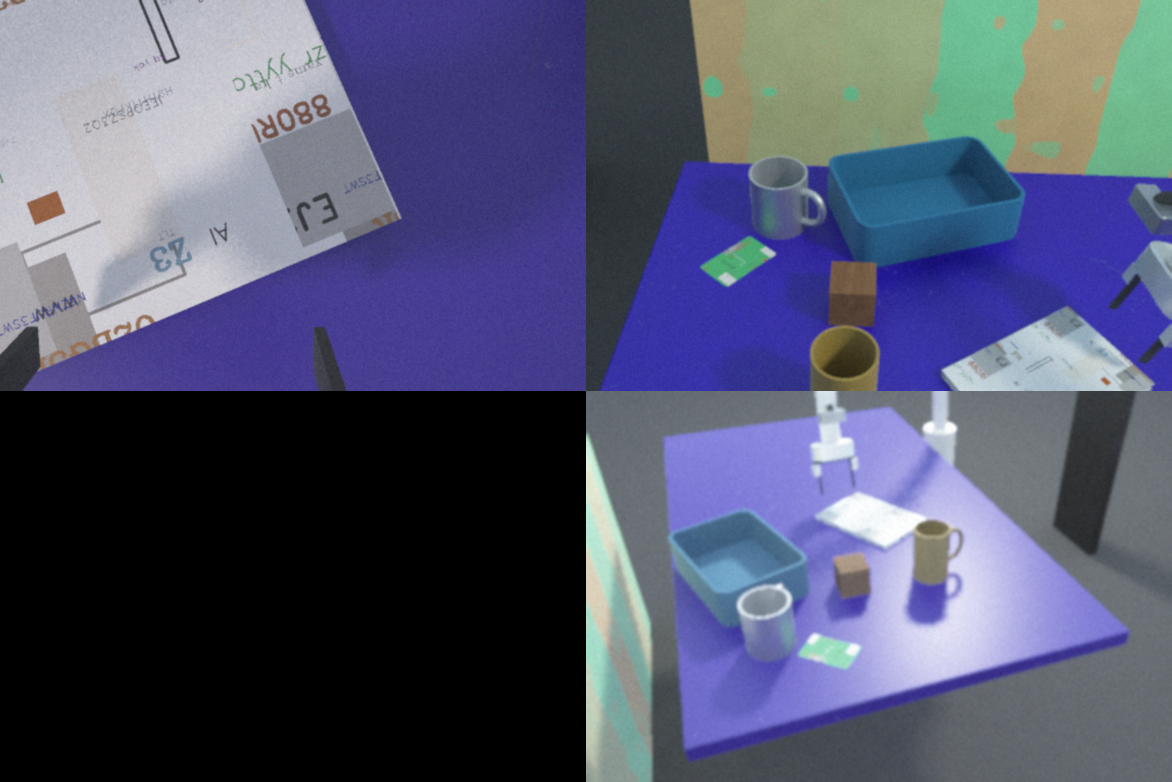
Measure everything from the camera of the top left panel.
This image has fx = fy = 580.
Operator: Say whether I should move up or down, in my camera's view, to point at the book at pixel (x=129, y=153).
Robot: up
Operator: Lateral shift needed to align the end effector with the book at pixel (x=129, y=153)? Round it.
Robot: left 2 cm
